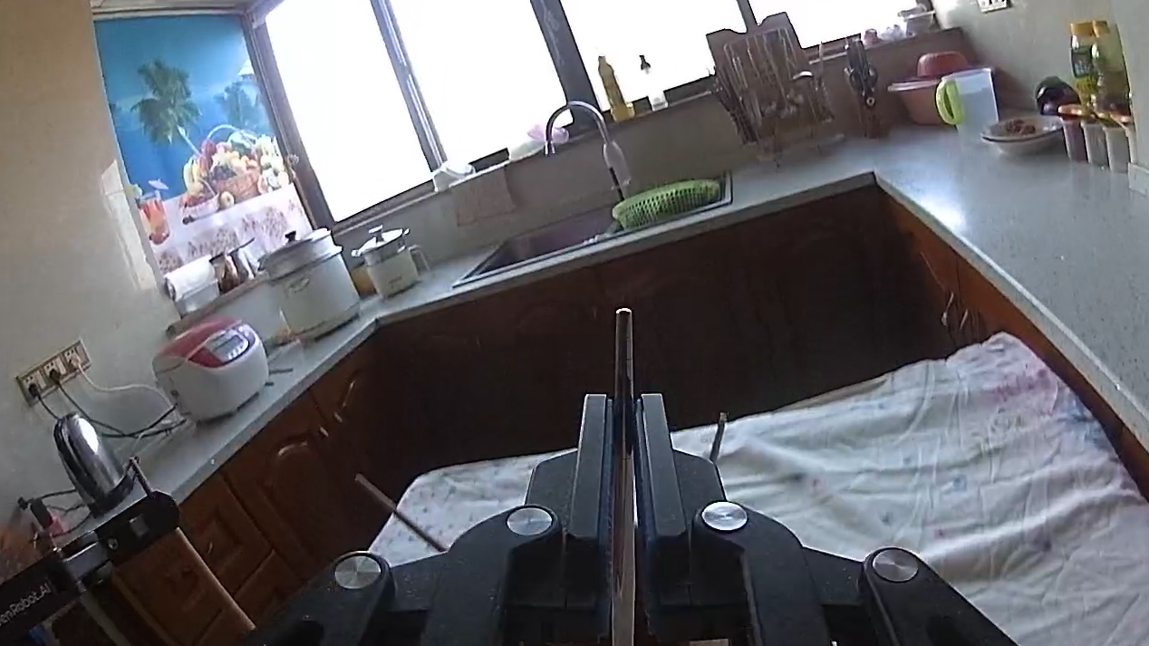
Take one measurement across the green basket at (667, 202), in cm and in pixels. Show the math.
True size ≈ 29.1 cm
Edge pixels: (614, 218), (720, 185)
Apparent size = √((720 − 614)² + (218 − 185)²) = 111 px
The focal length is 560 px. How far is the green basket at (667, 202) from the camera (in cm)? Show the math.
Distance = focal length × true size / apparent size = 560 × 29.1 / 111 = 146.8 cm
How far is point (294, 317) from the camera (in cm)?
153.1
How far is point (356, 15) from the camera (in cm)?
199.2
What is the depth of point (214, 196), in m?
1.733
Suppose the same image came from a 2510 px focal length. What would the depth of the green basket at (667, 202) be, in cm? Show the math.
Distance = focal length × true size / apparent size = 2510 × 29.1 / 111 = 658.0 cm
